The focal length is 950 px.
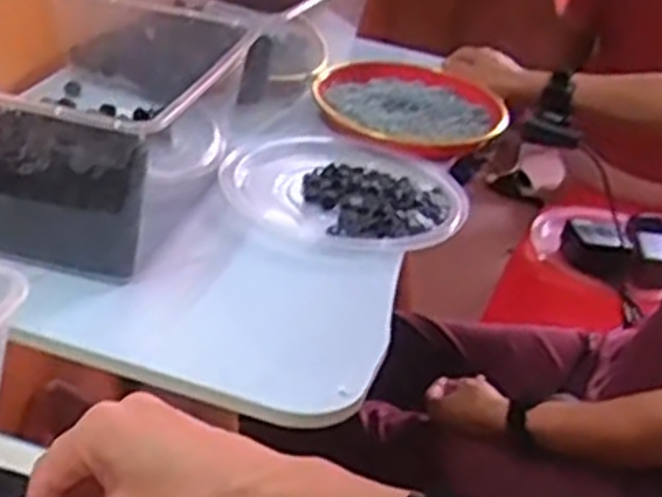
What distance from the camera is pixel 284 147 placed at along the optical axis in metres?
1.005

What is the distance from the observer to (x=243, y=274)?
789 millimetres

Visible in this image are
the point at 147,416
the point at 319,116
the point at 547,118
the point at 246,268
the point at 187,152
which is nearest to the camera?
the point at 147,416

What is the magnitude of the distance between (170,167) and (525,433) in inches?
16.49

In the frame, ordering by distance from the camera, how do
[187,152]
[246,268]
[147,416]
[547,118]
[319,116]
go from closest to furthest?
[147,416] < [246,268] < [187,152] < [319,116] < [547,118]

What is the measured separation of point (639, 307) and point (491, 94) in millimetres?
342

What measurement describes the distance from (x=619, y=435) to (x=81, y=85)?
27.28 inches

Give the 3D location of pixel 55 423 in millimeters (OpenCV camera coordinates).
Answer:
(-401, 254, 1358)

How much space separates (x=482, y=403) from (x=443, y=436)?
0.060 m

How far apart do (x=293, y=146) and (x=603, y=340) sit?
413 mm

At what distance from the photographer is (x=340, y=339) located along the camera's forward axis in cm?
72.1

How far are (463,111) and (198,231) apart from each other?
1.509 feet

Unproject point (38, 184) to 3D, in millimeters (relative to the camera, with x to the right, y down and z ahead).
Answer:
(-223, -49, 720)

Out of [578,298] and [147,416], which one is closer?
[147,416]

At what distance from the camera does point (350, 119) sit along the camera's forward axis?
3.548 feet

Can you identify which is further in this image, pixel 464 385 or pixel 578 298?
pixel 578 298

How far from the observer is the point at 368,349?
2.360ft

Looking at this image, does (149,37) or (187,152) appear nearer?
(187,152)

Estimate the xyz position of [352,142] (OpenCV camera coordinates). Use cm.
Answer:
(2.3, -11.5, 105.0)

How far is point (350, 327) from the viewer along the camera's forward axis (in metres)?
0.739

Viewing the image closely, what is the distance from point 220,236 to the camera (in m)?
0.834

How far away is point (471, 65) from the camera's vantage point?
4.133ft

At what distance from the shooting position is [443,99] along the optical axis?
119.1cm
